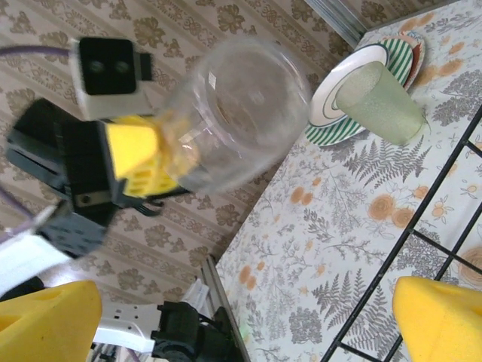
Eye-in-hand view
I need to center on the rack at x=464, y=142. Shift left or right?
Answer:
right
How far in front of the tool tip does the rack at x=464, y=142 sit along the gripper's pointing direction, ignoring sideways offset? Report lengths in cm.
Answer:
around 15.4 cm
